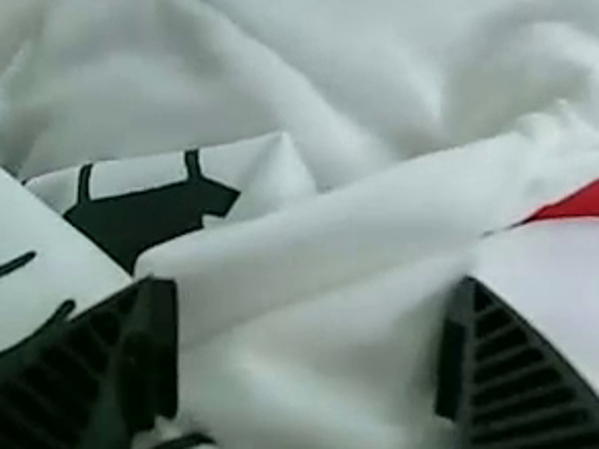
In the real scene, the surface at column 124, row 229 and the surface at column 344, row 93 are separated by 4.5 cm, point to point.
Seen from the camera, the surface at column 534, row 48 lies at a depth of 15.5 cm.
The surface at column 13, row 149 is at a depth of 19.5 cm.
The distance from the camera to the surface at column 124, row 229 comes out to 16.0 cm.
